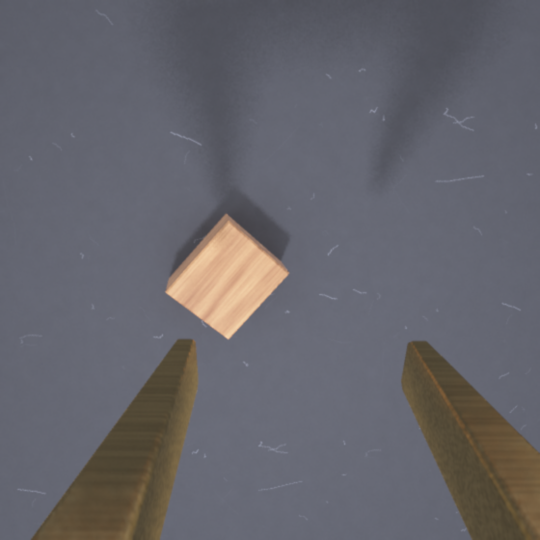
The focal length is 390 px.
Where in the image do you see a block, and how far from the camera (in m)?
(226, 277), 0.162 m

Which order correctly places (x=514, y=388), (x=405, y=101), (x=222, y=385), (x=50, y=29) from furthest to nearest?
(x=514, y=388), (x=222, y=385), (x=405, y=101), (x=50, y=29)

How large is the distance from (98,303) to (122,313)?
0.037 feet

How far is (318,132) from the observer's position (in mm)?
172

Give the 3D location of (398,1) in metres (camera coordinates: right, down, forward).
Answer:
(0.053, -0.111, 0.162)

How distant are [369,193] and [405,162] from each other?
0.021 m

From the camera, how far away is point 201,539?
22.4 cm

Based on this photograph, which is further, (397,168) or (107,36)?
(397,168)

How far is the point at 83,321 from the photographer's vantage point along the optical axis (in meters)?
0.178

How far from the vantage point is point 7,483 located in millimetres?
195

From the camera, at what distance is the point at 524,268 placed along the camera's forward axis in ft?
0.686

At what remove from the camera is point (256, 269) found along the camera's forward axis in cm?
16.4

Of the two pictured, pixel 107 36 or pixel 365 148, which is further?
pixel 365 148

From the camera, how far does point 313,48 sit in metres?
0.162

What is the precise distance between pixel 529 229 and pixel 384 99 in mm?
104

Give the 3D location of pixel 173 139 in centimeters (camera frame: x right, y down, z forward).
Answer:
(-4.0, -5.4, 16.3)

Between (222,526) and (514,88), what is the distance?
0.271m

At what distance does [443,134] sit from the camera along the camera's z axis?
0.181 meters
